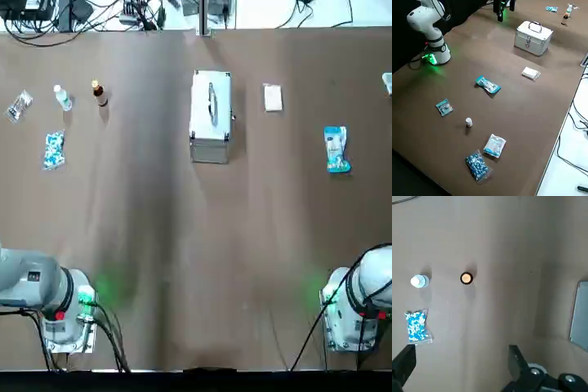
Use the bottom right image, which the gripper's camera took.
My hand camera: how far up or down to the orange cap located at <466, 277> from my aim? [inches]
2.5 inches up.
What is the remaining forward travel for the fingers to reach the orange cap located at <466, 277>? [inches]
About 14.9 inches.
